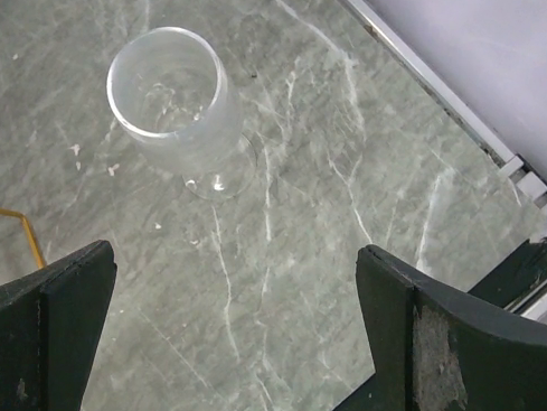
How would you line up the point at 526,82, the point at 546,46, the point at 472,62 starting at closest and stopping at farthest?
the point at 546,46 → the point at 526,82 → the point at 472,62

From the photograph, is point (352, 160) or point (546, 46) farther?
point (352, 160)

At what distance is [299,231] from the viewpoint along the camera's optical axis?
381 millimetres

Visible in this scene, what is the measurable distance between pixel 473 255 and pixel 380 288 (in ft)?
0.938

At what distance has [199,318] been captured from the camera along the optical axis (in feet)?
1.227

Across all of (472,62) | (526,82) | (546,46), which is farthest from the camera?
(472,62)

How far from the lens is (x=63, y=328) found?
0.105 metres

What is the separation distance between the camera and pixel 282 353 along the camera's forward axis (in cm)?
36.9

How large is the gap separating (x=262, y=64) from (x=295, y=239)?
0.162 metres

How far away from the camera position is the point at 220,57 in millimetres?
404

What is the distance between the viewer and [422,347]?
0.322ft

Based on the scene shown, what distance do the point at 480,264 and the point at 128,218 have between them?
305mm

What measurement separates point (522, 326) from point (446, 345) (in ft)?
0.046

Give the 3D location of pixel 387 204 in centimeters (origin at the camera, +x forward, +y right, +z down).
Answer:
(38.3, 9.7, -0.1)

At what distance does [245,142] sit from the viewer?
39.2 cm

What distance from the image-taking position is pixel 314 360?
1.207 feet

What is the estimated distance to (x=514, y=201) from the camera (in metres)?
0.381

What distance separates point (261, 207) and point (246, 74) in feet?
0.406

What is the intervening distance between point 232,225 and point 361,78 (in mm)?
175

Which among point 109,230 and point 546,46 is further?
point 109,230

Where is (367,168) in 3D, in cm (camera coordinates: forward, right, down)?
(38.7, 8.1, -3.2)

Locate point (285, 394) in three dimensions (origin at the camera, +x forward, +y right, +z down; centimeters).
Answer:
(36.5, 1.0, 15.6)
